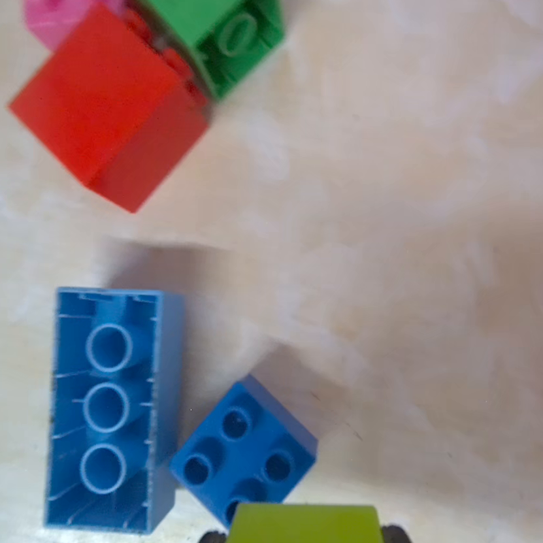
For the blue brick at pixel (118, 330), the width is 3.5 cm.
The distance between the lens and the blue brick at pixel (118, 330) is 13.4 cm.
